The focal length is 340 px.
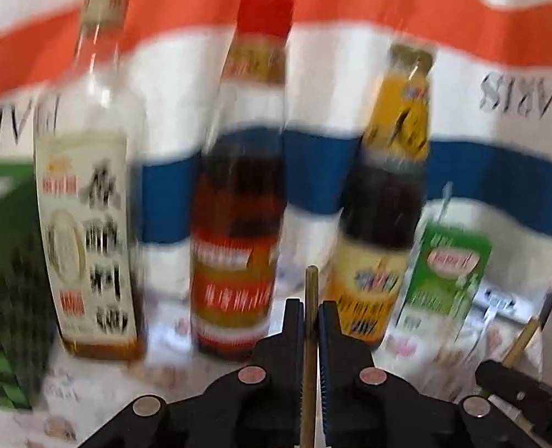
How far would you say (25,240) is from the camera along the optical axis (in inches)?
6.65

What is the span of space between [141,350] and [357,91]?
0.238 m

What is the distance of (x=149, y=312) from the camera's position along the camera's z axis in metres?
0.262

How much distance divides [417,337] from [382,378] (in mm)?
244

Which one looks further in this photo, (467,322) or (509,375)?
(467,322)

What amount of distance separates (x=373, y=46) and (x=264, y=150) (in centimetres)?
10.4

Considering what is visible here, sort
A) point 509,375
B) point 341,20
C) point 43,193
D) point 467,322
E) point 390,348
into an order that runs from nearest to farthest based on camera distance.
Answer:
point 509,375 → point 43,193 → point 341,20 → point 390,348 → point 467,322

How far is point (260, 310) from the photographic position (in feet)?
0.756

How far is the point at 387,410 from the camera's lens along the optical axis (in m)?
0.064

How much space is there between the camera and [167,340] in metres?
0.247

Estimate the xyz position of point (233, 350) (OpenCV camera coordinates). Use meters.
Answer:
(-0.032, 0.092, 0.234)

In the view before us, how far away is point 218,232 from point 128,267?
61 millimetres

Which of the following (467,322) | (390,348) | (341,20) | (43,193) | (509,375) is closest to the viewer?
(509,375)

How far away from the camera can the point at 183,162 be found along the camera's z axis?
0.689 feet

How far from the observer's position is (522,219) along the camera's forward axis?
0.767 feet

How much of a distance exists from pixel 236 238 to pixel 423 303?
193 millimetres

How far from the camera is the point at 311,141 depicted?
23.1 cm

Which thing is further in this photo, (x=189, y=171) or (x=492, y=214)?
(x=492, y=214)

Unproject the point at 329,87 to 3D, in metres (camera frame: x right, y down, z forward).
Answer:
(0.035, -0.093, 0.215)

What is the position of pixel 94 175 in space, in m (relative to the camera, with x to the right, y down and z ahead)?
(-0.101, -0.026, 0.166)

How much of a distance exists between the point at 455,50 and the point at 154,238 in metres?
0.282

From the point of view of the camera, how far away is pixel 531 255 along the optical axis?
8.86 inches
